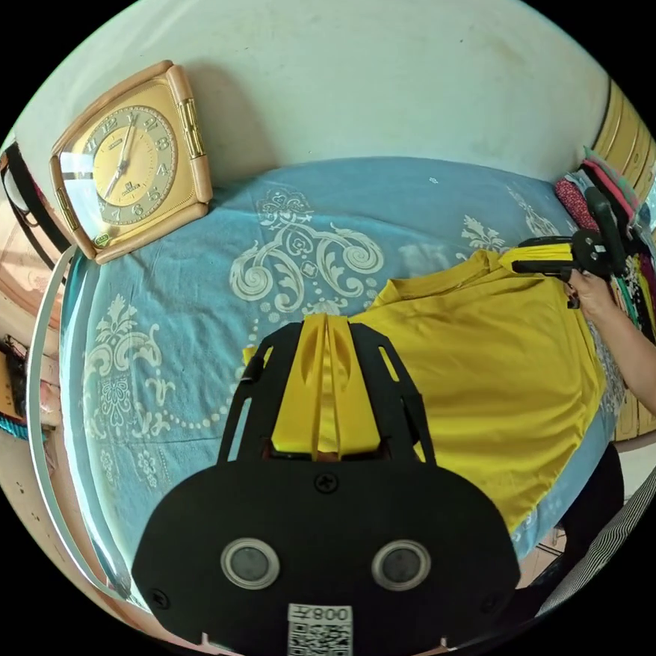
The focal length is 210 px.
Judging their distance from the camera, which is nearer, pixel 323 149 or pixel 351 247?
pixel 351 247

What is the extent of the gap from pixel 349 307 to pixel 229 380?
0.746 ft

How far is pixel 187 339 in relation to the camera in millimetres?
322

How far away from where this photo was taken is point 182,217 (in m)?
0.405

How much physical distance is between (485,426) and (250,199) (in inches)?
26.78

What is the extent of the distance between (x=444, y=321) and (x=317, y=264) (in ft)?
0.812

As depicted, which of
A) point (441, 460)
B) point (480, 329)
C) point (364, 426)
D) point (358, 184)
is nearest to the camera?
point (364, 426)

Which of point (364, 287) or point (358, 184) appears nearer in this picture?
point (364, 287)

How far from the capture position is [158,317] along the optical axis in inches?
13.22

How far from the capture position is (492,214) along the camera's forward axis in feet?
1.525

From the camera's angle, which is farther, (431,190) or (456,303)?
(431,190)

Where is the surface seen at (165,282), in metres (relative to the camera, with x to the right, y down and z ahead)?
(-0.352, -0.098, 0.366)

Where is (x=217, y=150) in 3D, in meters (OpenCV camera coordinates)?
(-0.309, -0.497, 0.410)

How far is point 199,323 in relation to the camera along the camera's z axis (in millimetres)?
333

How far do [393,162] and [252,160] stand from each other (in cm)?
44.2

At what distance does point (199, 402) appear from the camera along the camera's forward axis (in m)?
0.284

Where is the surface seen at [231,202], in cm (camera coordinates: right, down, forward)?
(-24.7, -32.4, 44.9)

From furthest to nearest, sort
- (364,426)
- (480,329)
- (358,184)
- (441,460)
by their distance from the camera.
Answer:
(358,184)
(480,329)
(441,460)
(364,426)

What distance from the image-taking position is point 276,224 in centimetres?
41.8

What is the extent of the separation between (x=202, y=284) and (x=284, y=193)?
12.02 inches

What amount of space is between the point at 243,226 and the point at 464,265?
491mm

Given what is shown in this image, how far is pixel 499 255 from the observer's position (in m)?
0.385

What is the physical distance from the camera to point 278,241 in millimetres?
399
